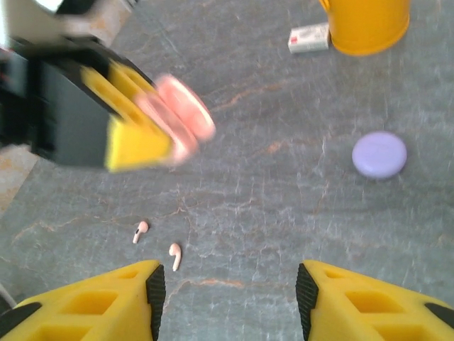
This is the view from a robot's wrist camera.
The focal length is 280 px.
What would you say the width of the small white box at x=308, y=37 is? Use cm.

3.9 centimetres.

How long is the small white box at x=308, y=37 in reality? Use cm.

5.6 centimetres.

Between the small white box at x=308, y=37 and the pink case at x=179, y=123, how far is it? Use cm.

29.1 centimetres.

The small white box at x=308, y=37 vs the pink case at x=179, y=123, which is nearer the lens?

The pink case.

